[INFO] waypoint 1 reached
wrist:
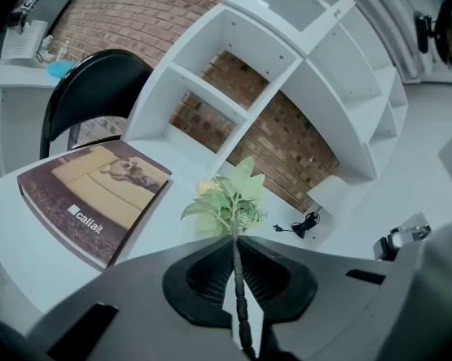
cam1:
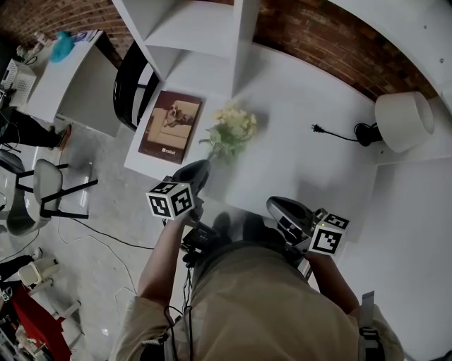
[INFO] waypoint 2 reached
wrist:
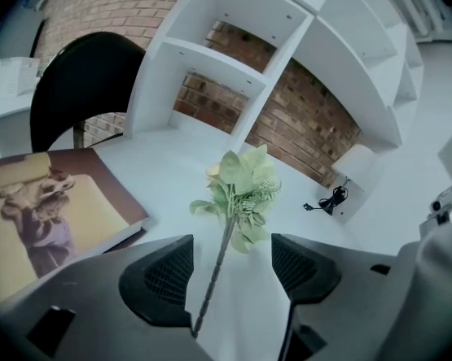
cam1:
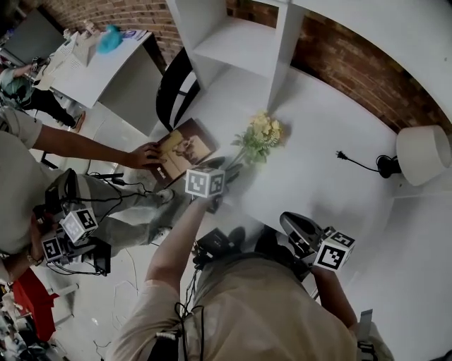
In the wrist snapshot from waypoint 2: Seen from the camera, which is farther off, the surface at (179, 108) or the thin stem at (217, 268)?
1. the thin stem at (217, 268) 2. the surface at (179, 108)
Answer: 2
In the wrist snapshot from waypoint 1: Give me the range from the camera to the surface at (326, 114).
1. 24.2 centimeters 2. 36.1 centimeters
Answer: 2
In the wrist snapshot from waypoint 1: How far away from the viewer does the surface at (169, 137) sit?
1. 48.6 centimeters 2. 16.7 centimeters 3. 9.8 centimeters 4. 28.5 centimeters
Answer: 1
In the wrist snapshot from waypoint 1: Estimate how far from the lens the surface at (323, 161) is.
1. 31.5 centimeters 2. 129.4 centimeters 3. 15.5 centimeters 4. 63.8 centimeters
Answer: 4
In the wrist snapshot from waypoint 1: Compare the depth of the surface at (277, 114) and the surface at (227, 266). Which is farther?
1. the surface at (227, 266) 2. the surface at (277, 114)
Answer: 2
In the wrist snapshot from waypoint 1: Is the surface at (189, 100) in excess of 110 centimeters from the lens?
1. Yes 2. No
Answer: 2
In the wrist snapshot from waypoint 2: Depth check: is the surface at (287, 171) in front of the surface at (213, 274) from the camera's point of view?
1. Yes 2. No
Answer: 2
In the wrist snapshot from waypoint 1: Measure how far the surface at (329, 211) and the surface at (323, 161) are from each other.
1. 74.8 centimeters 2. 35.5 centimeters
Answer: 2
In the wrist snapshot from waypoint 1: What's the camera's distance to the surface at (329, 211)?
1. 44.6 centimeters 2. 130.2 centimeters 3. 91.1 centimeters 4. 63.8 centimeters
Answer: 1
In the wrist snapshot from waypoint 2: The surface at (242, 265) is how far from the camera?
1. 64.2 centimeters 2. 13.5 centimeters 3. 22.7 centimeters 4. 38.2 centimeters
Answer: 2
